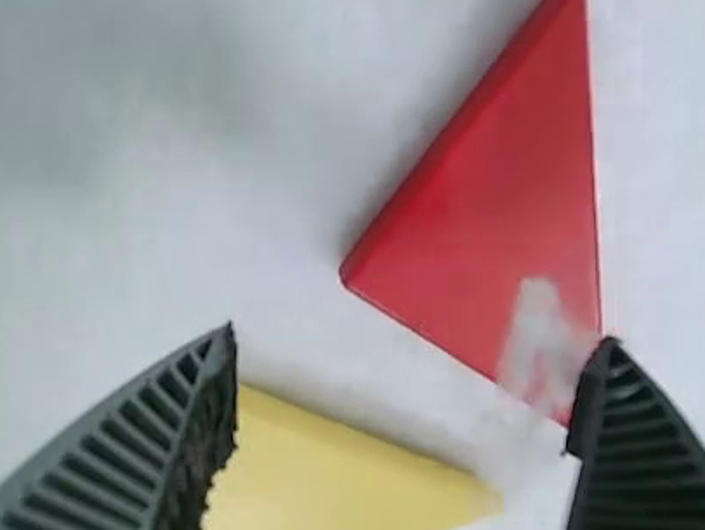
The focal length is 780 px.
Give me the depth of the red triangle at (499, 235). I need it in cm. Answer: about 14.8 centimetres
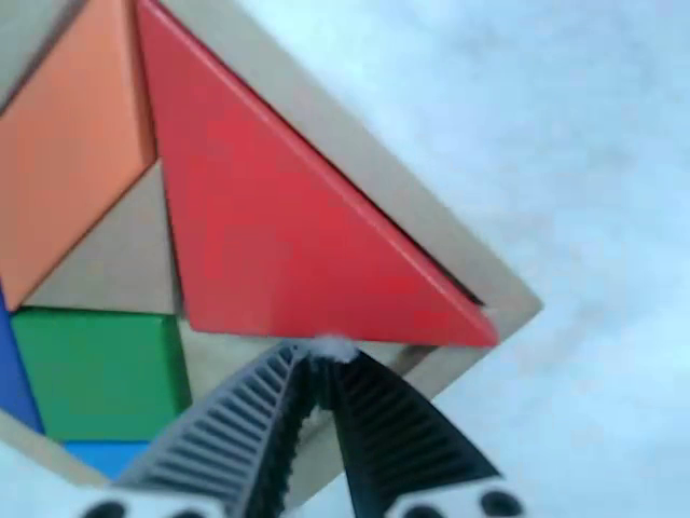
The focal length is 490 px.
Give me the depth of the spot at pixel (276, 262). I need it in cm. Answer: about 10.6 centimetres
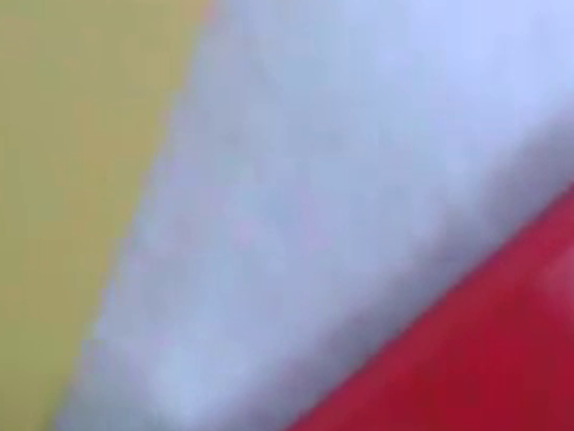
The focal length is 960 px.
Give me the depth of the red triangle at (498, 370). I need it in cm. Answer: about 10.7 centimetres
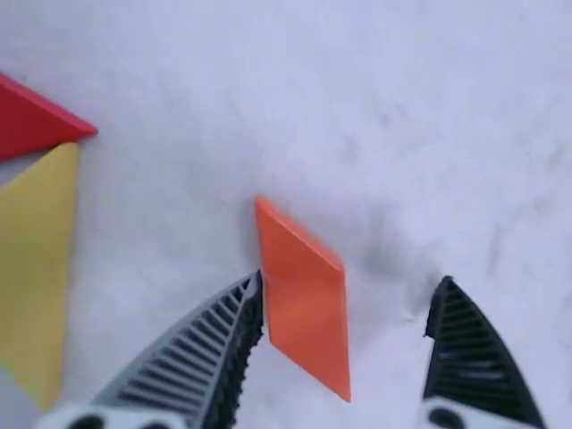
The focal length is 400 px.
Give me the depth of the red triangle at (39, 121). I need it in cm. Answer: about 11.5 centimetres
